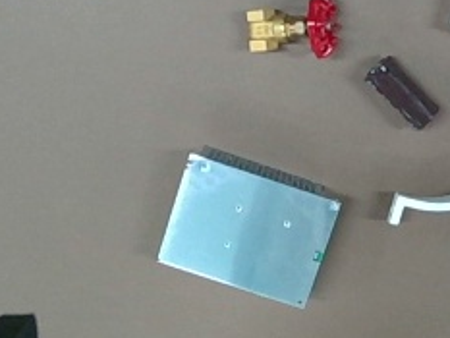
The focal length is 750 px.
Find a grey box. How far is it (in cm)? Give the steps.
Position in the image: (250, 226)
Edge pixels: (177, 202), (323, 251)
Size in the image = sqrt((323 - 177)^2 + (251 - 202)^2) = 154 px
Physical size: about 12.7 cm
Distance from the camera = focal length * physical size / size in the image = 750 * 12.7 / 154 = 61.9 cm
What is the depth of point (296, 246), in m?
0.62
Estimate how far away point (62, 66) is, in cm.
64.3
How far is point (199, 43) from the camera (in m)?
0.64
